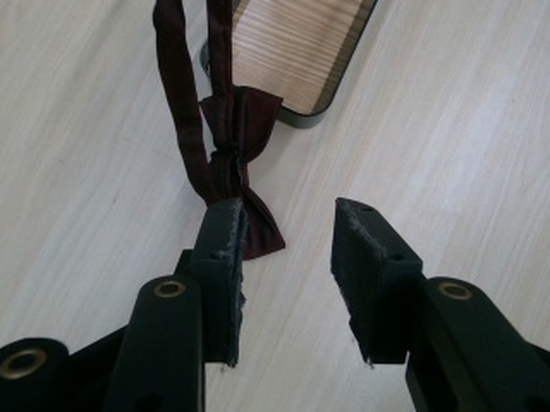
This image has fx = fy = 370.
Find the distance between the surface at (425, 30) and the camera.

29.7 cm.

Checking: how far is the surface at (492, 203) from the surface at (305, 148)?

14.4 cm.

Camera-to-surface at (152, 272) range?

26.8 cm.

